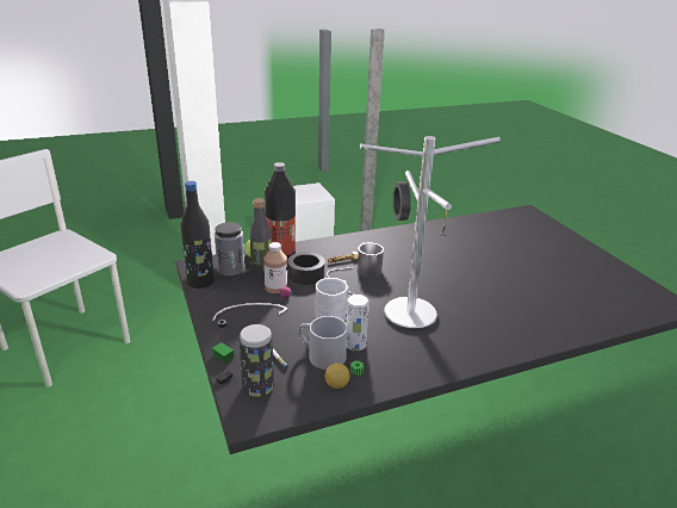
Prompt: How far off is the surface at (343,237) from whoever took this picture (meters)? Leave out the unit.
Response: 1.88

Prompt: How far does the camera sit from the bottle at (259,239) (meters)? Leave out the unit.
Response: 1.59

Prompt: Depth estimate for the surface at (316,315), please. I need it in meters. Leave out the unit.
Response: 1.47

